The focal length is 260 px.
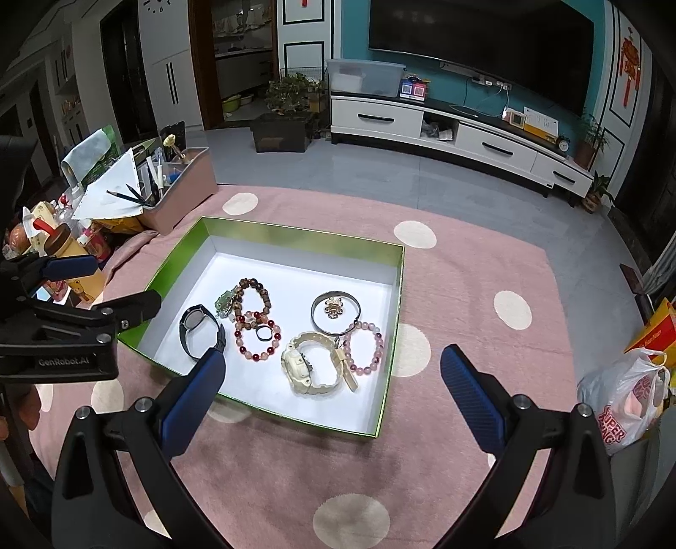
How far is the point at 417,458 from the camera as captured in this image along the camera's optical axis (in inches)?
8.05

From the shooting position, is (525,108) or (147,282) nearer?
(147,282)

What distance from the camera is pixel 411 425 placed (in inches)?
9.00

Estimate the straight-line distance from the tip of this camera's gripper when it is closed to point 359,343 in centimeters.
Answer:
16.9

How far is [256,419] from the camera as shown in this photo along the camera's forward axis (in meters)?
0.23

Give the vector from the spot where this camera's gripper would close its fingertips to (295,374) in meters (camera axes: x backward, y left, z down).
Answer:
(-0.099, 0.037, 0.057)

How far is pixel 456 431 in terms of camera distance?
21.9cm

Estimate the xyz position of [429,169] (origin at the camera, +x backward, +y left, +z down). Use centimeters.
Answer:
(-151.6, -61.4, -68.3)

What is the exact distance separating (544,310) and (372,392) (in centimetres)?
30.9

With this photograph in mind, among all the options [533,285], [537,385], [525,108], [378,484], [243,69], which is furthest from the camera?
[243,69]

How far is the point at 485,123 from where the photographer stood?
123.7 cm

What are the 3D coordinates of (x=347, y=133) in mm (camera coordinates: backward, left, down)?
(-1603, -92, -970)

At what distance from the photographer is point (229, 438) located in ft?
0.71

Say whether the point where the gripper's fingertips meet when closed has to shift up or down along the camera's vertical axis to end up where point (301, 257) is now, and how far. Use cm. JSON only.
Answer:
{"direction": "up", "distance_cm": 5.8}

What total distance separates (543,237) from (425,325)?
1.44m

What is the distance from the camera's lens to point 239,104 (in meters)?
2.65

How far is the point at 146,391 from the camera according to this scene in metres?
0.24

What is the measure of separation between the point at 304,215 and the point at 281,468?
38.4 cm

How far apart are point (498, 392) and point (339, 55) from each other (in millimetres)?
2105

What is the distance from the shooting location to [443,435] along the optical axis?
218 millimetres

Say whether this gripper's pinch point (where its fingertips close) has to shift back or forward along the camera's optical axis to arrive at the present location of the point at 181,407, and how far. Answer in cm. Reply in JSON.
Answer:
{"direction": "back", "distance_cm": 6.3}

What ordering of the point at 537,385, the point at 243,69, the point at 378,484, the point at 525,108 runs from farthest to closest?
the point at 243,69 → the point at 525,108 → the point at 537,385 → the point at 378,484

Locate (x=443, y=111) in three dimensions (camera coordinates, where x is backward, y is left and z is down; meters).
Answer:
(-1.291, -0.685, -1.022)

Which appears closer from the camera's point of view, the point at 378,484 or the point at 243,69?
the point at 378,484

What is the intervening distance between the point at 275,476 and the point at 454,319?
28.2 cm

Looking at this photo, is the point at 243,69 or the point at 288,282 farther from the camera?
the point at 243,69

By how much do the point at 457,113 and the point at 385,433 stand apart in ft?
5.69
